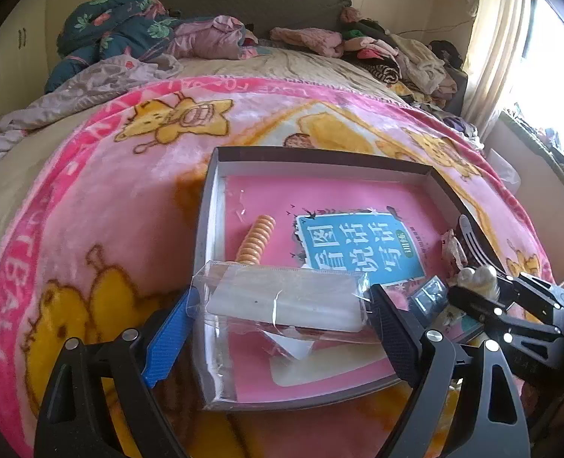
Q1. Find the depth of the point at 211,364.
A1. Estimated at 108 mm.

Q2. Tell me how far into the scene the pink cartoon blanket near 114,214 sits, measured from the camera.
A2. 187 mm or so.

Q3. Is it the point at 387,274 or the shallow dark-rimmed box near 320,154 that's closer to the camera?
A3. The point at 387,274 is in front.

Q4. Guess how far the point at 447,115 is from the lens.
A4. That's 1108 mm.

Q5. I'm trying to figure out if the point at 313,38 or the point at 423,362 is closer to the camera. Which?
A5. The nearer one is the point at 423,362.

